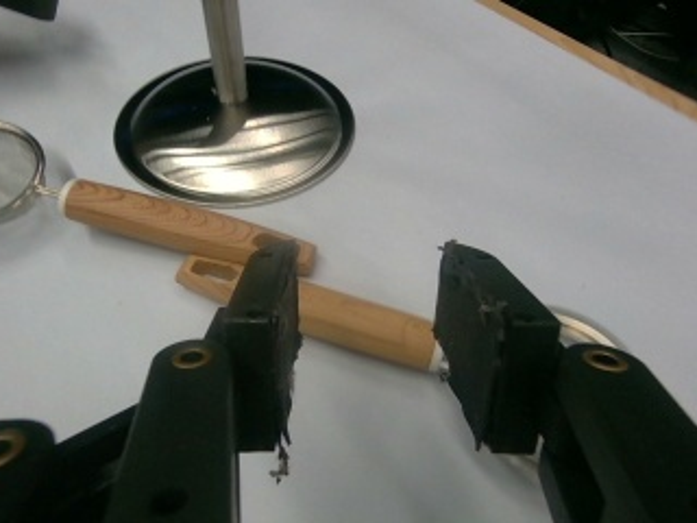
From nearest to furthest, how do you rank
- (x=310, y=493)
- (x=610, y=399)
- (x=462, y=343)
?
(x=610, y=399) < (x=462, y=343) < (x=310, y=493)

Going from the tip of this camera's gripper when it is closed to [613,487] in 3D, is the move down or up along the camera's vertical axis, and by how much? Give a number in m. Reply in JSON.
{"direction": "down", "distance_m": 0.019}

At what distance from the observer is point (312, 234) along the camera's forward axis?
0.247 metres

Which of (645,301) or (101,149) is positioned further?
(101,149)

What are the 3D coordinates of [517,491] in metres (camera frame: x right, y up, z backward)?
(0.063, -0.087, -0.181)

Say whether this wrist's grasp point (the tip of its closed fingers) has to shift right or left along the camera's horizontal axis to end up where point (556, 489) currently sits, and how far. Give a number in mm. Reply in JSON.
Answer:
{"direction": "right", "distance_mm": 27}

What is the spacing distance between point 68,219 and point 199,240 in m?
0.066

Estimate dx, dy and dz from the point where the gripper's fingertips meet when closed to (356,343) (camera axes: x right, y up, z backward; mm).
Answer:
(1, -27, -83)

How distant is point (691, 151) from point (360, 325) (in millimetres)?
261

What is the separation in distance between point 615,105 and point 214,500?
37.5 centimetres

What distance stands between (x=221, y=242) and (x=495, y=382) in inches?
6.48

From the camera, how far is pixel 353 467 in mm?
181

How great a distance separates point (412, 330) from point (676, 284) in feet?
0.490

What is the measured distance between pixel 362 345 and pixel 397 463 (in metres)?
0.047

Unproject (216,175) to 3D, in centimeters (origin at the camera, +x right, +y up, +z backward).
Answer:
(-7.4, 4.8, -26.1)

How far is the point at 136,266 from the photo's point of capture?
8.91 inches

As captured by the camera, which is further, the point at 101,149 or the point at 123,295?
the point at 101,149

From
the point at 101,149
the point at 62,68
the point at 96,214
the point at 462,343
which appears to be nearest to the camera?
the point at 462,343

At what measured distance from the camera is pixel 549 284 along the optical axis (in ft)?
0.787

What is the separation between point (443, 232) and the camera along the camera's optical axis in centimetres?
25.6

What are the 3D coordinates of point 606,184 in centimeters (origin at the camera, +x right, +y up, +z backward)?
(15.2, 4.6, -28.8)

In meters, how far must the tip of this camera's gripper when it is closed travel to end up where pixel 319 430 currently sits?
0.097

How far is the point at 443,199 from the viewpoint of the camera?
27.0cm

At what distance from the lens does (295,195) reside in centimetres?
26.2

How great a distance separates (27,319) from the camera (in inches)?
8.06

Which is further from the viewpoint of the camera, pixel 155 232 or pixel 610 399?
pixel 155 232

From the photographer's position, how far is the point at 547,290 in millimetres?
237
